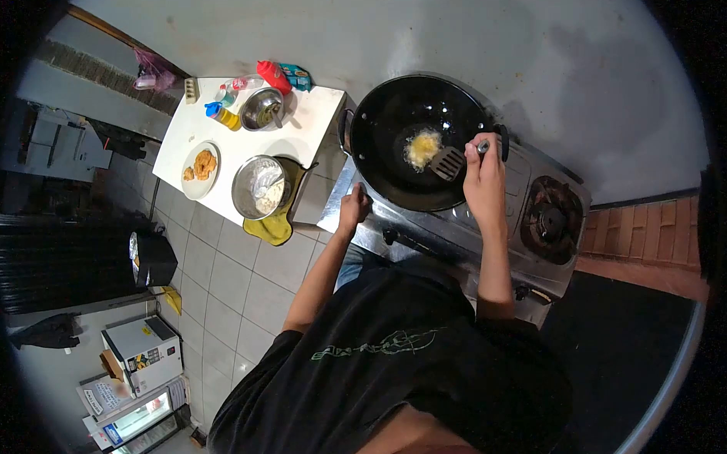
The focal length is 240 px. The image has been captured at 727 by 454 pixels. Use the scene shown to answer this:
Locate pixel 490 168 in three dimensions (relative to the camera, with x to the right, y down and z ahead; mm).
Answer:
(173, -79, 282)

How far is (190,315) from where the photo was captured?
1.81m

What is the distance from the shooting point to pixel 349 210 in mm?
534

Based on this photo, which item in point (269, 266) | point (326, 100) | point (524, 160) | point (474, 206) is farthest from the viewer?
point (269, 266)

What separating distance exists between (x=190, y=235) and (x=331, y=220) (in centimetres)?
190.4

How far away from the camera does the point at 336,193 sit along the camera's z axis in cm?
72.6

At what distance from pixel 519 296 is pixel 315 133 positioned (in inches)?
32.91

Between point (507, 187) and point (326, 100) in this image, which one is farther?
point (326, 100)

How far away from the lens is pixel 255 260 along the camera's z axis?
5.361ft

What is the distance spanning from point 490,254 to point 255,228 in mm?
745

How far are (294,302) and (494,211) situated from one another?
1.236 feet

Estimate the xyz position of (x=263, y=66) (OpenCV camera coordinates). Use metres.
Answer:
(-0.337, -0.550, 0.617)

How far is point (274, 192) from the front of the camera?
29.92 inches

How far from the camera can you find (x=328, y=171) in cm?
153.3

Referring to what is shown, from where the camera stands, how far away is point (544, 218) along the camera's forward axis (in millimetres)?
528

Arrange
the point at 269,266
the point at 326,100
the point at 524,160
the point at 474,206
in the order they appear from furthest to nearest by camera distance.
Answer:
the point at 269,266 > the point at 326,100 > the point at 524,160 > the point at 474,206

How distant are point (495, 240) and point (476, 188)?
8.6cm

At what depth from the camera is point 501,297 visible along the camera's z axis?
338 millimetres

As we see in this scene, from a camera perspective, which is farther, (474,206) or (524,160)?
(524,160)

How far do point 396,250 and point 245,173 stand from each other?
0.57 meters

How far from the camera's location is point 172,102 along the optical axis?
4.727 ft

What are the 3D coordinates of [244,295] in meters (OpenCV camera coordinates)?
(-0.939, 0.546, 1.660)

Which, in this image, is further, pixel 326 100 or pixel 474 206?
pixel 326 100
